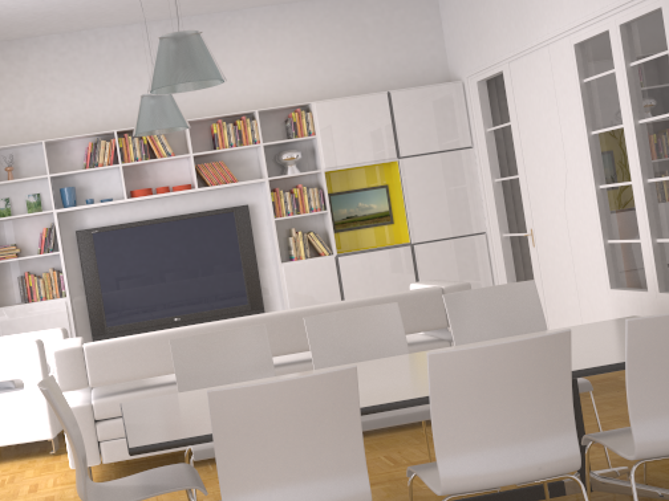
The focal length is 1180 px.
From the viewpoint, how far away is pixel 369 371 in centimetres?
498

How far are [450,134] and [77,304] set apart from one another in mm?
3904

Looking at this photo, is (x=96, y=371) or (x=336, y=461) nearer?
(x=336, y=461)

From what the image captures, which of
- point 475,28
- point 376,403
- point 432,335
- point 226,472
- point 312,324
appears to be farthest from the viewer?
point 475,28

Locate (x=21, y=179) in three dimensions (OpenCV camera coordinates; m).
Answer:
(-2.86, -0.65, 10.58)

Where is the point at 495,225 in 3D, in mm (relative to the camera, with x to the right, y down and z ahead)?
(1494, -229, 11164)

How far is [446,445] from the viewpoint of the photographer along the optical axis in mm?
3812

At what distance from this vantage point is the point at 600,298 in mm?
9173

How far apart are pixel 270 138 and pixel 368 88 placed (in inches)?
44.0

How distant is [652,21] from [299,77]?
4376 millimetres

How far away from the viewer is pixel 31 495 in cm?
698

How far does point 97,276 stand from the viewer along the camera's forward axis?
35.8 ft

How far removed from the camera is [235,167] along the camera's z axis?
1128cm

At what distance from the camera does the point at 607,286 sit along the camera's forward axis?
9.02 metres

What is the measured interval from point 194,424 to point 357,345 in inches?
64.2

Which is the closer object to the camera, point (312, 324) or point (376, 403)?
point (376, 403)

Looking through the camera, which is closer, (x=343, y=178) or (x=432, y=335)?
(x=432, y=335)

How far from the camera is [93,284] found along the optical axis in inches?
430

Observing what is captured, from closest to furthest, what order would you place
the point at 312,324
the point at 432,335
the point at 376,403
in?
the point at 376,403 < the point at 312,324 < the point at 432,335

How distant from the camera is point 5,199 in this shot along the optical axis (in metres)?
10.8

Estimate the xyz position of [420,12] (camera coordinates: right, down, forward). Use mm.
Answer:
(837, -2352, 11737)

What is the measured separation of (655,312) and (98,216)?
205 inches

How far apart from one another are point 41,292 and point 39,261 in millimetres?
380
